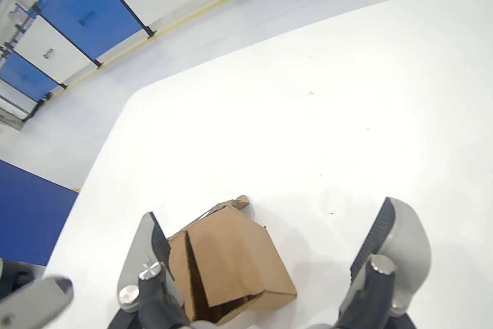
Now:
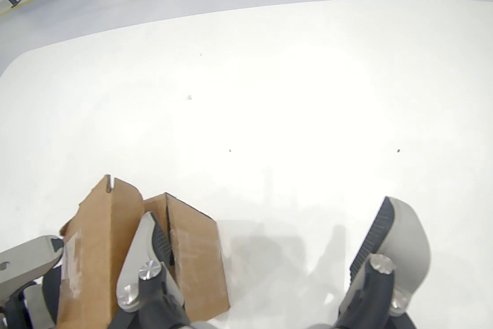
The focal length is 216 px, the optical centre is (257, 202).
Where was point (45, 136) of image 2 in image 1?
[177, 145]
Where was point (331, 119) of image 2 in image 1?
[480, 84]
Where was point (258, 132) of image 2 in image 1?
[401, 107]
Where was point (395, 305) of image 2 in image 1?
on the gripper
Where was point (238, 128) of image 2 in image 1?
[377, 107]
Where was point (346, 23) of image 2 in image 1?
[460, 5]
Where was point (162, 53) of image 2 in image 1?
[274, 63]
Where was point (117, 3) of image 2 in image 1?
[184, 53]
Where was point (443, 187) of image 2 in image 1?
out of view
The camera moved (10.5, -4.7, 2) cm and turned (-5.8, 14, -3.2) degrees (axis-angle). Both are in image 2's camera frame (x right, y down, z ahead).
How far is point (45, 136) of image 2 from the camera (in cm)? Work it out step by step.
Match in image 1: (177, 145)
Lens distortion: too large to triangulate
Depth by eye ≈ 30.9 cm
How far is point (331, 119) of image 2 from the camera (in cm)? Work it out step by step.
Match in image 1: (480, 84)
Lens distortion: too large to triangulate
Depth by eye ≈ 22.8 cm
